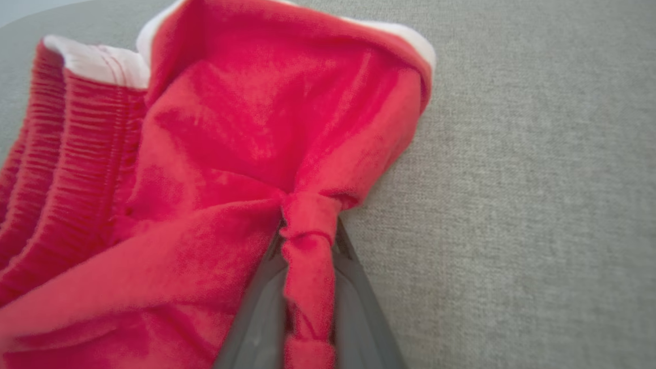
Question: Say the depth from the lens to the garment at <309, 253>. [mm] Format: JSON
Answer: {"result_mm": 71}

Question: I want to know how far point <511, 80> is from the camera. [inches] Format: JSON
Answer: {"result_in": 5.0}

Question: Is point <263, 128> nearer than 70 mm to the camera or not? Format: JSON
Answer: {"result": false}

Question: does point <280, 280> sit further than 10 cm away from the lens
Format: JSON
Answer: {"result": false}

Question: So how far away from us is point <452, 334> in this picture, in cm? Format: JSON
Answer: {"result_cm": 8.0}

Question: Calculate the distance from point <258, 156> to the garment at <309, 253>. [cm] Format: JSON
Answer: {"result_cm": 4.1}

